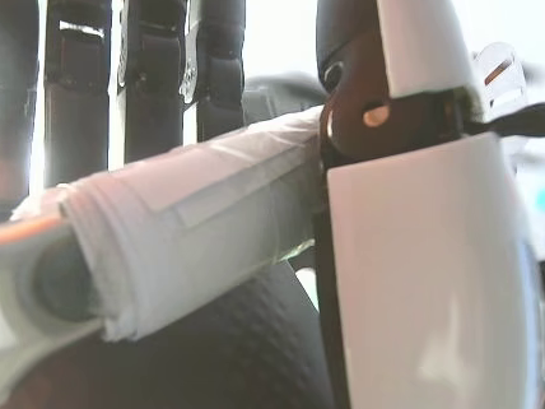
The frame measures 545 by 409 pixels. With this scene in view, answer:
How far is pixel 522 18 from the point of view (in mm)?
217

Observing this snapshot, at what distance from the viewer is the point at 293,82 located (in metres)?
0.332

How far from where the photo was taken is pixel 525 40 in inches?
9.07

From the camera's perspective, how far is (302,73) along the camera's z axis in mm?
317

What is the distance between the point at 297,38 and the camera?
0.914 feet

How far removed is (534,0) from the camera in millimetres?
204

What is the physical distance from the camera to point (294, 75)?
324mm

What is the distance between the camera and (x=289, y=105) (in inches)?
13.85
